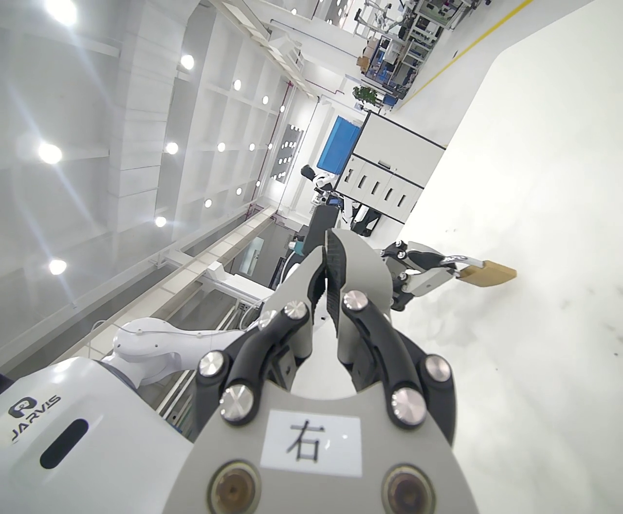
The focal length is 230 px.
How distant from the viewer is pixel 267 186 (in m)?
7.713

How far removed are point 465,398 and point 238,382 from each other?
0.279m

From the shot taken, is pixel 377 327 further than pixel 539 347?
No

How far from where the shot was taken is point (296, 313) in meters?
0.092

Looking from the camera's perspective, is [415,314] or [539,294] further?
[415,314]

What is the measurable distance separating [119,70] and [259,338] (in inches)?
171.97

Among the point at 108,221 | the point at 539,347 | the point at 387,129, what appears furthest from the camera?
the point at 108,221

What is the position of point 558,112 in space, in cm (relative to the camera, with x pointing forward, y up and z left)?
(25.5, 16.0, -29.7)

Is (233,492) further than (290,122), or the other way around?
(290,122)

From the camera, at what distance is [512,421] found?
181 millimetres

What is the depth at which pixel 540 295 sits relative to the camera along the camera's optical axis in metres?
0.206

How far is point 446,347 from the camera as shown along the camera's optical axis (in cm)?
30.0

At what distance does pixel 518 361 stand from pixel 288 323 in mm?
239

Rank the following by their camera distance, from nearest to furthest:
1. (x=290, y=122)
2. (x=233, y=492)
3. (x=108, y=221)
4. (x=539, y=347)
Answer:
(x=233, y=492), (x=539, y=347), (x=108, y=221), (x=290, y=122)

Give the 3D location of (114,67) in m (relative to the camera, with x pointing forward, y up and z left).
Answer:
(2.806, 2.324, 2.573)

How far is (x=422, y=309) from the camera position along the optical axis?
0.389 m

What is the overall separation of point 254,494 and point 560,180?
0.350m

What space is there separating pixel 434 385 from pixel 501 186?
1.172 ft

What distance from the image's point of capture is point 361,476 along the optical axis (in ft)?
0.162

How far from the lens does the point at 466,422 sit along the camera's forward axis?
0.222 meters

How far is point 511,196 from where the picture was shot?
289mm

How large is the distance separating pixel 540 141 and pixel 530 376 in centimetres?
27.2

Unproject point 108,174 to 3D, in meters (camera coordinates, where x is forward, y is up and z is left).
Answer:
(3.410, 1.081, 3.095)
